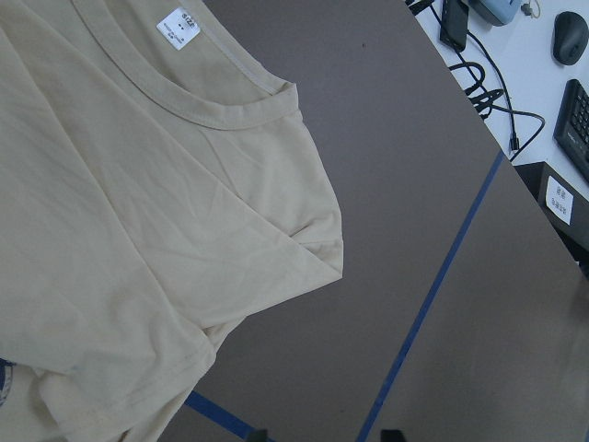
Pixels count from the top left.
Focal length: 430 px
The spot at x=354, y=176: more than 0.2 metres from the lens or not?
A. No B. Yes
B
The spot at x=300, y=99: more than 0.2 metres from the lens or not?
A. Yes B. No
A
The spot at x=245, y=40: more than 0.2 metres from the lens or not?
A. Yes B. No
A
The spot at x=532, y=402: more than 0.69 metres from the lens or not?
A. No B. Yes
A
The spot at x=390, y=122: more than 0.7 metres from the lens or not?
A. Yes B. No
B
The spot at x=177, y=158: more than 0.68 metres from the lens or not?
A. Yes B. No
B
